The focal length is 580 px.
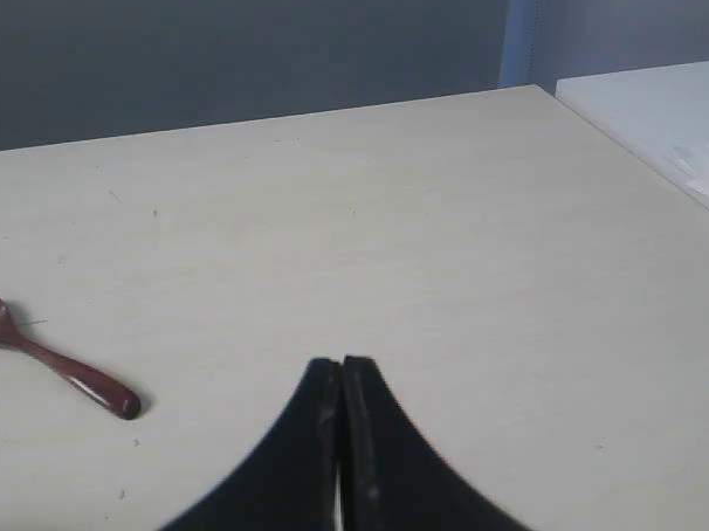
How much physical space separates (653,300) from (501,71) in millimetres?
659

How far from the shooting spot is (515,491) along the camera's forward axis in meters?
0.29

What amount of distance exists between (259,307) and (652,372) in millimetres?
246

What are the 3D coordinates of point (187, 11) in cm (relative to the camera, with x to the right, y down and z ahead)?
(-21.4, -32.7, 73.2)

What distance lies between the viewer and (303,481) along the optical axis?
0.07 metres

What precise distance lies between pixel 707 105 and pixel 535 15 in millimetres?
395

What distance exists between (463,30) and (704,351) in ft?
2.22

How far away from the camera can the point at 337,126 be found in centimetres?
61.6

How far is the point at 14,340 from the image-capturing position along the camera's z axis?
368 mm

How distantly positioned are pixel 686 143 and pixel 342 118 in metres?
0.34

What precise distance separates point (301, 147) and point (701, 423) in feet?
1.35

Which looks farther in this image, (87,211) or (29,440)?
(87,211)

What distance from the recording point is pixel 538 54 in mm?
943

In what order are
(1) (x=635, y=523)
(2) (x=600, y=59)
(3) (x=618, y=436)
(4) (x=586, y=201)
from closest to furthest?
(1) (x=635, y=523), (3) (x=618, y=436), (4) (x=586, y=201), (2) (x=600, y=59)

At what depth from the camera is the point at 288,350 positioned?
36.4 centimetres

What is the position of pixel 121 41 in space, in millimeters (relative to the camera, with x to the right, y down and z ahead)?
(-298, -287, 729)

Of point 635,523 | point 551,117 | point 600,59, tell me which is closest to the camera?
point 635,523

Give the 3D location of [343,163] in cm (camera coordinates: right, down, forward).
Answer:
(-1.1, -9.9, 55.1)

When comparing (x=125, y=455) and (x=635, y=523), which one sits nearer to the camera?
(x=635, y=523)

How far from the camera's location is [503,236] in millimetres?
448

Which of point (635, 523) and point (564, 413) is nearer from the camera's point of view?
point (635, 523)

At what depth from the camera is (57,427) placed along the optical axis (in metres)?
0.33

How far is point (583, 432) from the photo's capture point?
31.1 centimetres
